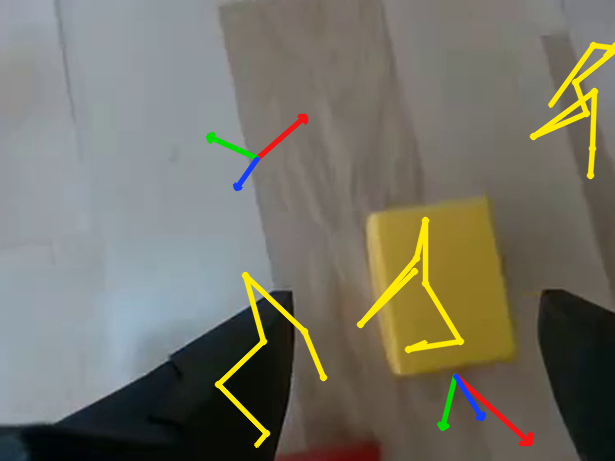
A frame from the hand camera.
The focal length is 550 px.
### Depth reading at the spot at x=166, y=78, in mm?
Roughly 156 mm

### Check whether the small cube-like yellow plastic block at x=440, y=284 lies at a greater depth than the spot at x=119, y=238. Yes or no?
No

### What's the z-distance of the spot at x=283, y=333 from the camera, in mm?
Roughly 96 mm

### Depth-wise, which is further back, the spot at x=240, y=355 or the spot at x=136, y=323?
The spot at x=136, y=323

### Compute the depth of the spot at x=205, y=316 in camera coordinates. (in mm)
Roughly 148 mm

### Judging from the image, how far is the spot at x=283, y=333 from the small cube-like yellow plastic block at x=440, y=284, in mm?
Roughly 47 mm

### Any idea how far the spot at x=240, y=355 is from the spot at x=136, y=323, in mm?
Roughly 79 mm

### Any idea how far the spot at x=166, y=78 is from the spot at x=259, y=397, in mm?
Roughly 103 mm

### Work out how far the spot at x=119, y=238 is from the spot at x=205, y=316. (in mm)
Roughly 31 mm

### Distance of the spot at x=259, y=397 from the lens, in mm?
Roughly 84 mm

